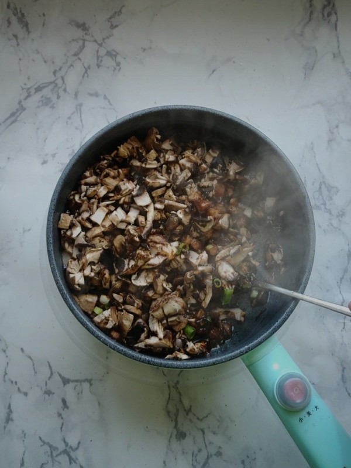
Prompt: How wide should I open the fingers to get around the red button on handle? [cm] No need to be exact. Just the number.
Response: 3

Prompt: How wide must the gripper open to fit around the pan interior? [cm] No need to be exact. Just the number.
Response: 23

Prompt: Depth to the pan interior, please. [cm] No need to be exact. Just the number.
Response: 66

